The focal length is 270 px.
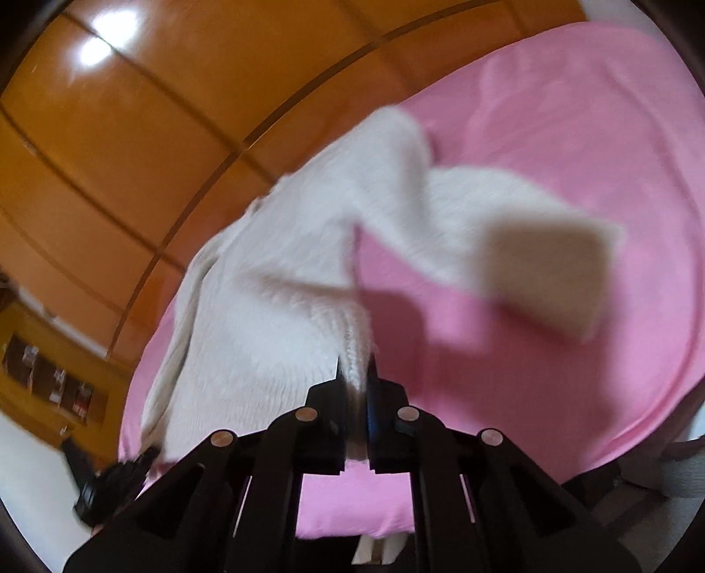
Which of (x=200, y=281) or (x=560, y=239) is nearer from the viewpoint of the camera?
(x=560, y=239)

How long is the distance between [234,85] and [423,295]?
0.50 meters

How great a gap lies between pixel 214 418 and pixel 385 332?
0.19m

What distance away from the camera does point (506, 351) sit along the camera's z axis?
119 millimetres

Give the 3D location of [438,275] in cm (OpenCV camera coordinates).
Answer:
(5.0, -1.2, 15.1)

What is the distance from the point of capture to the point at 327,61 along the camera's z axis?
35.4 cm

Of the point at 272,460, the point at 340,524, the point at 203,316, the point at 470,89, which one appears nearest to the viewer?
the point at 272,460

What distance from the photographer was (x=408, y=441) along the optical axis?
69mm

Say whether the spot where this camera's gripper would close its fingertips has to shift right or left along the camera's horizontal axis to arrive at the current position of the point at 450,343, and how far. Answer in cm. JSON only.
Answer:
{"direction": "right", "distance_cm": 5.2}

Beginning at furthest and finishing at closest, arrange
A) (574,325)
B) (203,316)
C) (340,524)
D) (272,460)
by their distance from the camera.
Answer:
(203,316) → (340,524) → (574,325) → (272,460)

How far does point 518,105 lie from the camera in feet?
0.64

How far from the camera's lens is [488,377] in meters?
0.12

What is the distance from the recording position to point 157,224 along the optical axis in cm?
52.4

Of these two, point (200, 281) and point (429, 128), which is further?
point (200, 281)

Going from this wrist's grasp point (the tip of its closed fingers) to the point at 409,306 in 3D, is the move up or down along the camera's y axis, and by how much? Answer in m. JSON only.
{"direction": "up", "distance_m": 0.030}

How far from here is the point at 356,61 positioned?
0.36 meters

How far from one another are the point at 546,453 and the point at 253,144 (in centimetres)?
59.6

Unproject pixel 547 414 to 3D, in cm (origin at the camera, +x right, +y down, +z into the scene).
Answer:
(8.7, 5.3, 9.0)

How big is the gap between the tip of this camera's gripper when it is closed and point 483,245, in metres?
0.10

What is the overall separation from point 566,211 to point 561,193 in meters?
0.04

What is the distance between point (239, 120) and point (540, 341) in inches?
22.04

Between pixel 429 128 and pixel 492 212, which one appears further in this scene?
pixel 429 128

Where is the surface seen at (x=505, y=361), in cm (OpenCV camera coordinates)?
(7.6, 3.2, 11.7)

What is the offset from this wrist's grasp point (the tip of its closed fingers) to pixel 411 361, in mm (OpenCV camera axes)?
(33, 1, 21)

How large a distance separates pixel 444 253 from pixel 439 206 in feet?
0.14

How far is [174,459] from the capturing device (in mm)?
250

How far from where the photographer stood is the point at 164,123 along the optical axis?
364 mm
